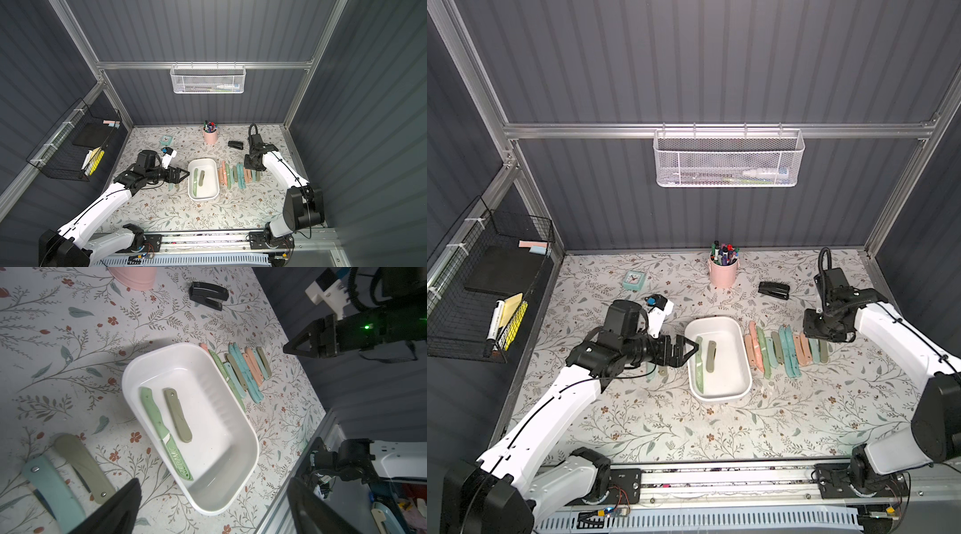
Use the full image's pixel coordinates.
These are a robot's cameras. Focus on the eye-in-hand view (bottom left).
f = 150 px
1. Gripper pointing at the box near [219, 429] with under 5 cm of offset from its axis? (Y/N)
N
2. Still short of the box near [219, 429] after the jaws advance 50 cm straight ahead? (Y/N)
N
